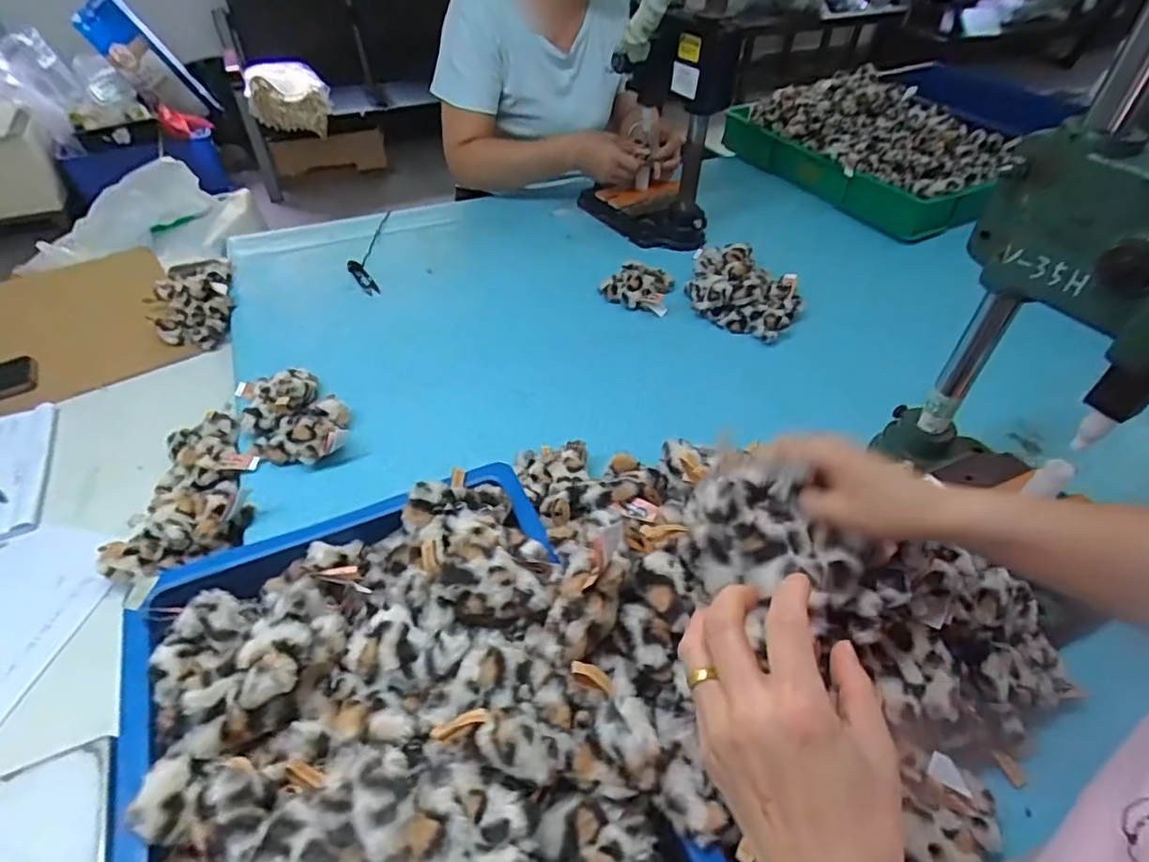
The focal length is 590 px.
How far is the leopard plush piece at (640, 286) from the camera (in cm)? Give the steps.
Endpoints: (598, 290), (667, 308)
Physical size ≈ 11.5 cm
Apparent size = √((667 - 598)² + (308 - 290)²) = 71 px
Distance = focal length · physical size / apparent size = 590 · 11.5 / 71 = 95.6 cm
